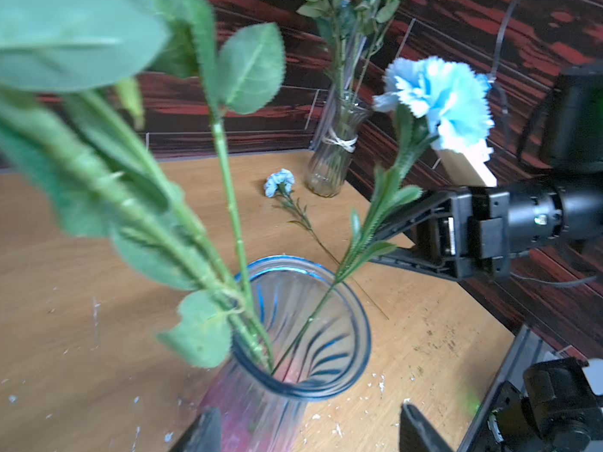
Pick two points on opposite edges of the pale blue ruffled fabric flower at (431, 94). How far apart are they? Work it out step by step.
True size ≈ 6.5 cm
Edge pixels: (388, 68), (488, 129)
Apparent size = √((488 - 388)² + (129 - 68)²) = 117 px
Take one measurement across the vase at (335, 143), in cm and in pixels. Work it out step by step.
True size ≈ 8.4 cm
Edge pixels: (320, 137), (353, 150)
Apparent size = √((353 - 320)² + (150 - 137)²) = 35 px
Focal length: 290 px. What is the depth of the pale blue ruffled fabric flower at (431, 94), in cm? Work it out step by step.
Depth = focal length × true size / apparent size = 290 × 6.5 / 117 = 16.1 cm
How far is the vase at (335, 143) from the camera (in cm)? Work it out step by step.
Depth = focal length × true size / apparent size = 290 × 8.4 / 35 = 69.6 cm
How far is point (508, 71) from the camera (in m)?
0.575
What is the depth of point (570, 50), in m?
0.508
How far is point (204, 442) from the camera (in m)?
0.075
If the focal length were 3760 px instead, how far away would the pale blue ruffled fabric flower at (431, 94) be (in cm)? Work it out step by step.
Depth = focal length × true size / apparent size = 3760 × 6.5 / 117 = 208.9 cm
